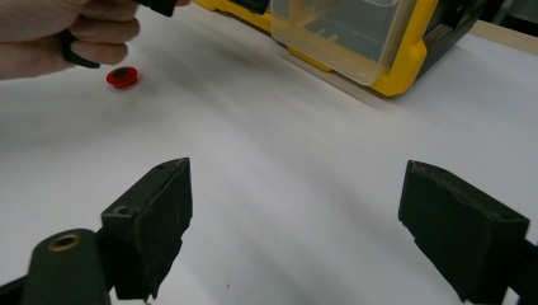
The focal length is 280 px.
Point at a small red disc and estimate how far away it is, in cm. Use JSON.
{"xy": [122, 78], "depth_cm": 27.0}
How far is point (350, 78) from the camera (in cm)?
27.0
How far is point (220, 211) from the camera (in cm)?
18.5
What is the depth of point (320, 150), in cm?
21.5
